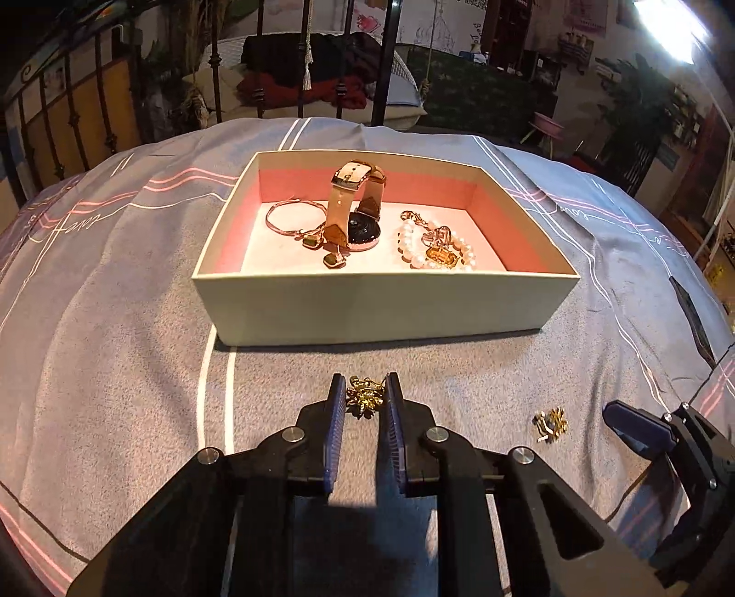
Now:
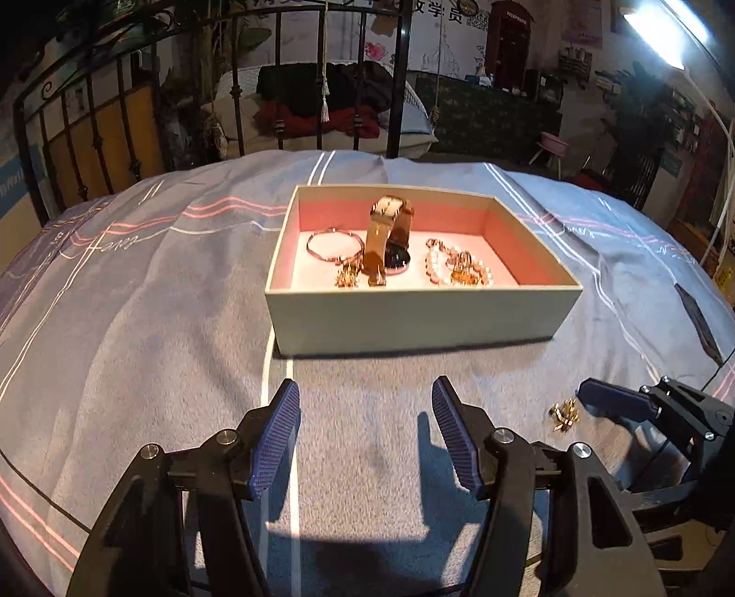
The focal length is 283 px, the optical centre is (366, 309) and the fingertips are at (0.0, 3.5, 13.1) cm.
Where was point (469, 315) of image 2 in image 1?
[444, 300]
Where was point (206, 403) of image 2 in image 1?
[144, 402]
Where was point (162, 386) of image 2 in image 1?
[103, 382]
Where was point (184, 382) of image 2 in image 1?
[124, 378]
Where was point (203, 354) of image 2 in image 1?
[143, 345]
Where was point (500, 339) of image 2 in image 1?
[479, 330]
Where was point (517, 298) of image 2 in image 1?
[499, 284]
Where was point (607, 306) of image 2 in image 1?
[602, 297]
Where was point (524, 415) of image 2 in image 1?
[503, 424]
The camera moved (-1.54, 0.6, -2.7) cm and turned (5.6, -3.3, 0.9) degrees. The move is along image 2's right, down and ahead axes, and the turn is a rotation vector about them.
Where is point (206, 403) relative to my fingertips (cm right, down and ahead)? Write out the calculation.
In image 1: (144, 402)
Lens distortion: too large to triangulate
Depth by eye ~ 12.7 cm
Right of the camera ~ -8.5 cm
Down from the camera ~ 5.0 cm
From the fingertips = (right, down, depth) - fingertips = (-8.5, 5.0, 12.7) - (0.0, 3.5, 13.1) = (-8.5, 1.5, -0.4) cm
Would the fingertips close on that exact spot? no
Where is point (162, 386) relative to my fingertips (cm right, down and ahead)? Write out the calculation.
In image 1: (103, 382)
Lens distortion: too large to triangulate
Depth by eye ~ 12.9 cm
Right of the camera ~ -11.9 cm
Down from the camera ~ 4.5 cm
From the fingertips = (right, down, depth) - fingertips = (-11.9, 4.5, 12.9) - (0.0, 3.5, 13.1) = (-11.9, 1.0, -0.2) cm
Would the fingertips close on that exact spot? no
